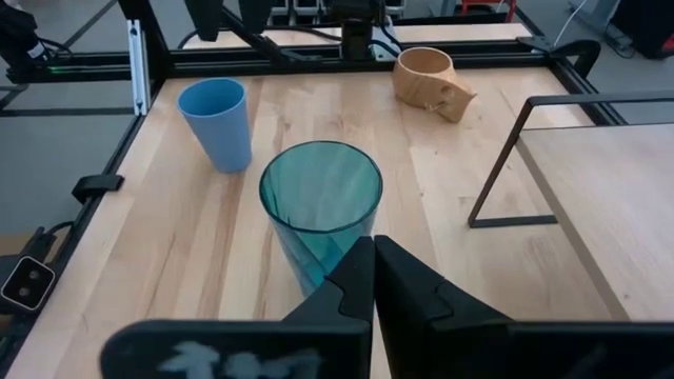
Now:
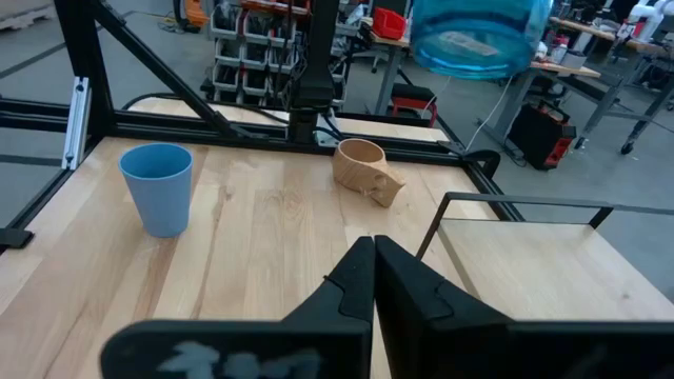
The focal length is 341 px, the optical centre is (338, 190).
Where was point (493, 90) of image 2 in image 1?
out of view
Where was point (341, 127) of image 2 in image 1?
[401, 37]
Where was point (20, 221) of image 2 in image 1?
[112, 166]
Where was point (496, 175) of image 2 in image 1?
[593, 71]
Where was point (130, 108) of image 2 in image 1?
[184, 47]
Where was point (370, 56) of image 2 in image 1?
out of view
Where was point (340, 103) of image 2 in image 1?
[400, 10]
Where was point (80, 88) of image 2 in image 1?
[134, 32]
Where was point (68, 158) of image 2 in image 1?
[139, 104]
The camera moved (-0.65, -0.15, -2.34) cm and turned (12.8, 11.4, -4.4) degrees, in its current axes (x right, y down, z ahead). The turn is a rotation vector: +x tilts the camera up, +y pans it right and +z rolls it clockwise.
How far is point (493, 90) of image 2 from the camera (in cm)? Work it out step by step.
Same point in image 1: out of view, so can't triangulate
Depth ≈ 442.9 cm
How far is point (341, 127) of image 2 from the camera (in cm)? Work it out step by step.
Same point in image 1: (401, 37)
Lens distortion: small
Corrected for the turn = (401, 37) rotated by (-12.8, -11.4, 4.4) degrees = (338, 126)
Disparity in x = 338 - 341 = -3 px, too small to triangulate
Depth ≈ 79.6 cm
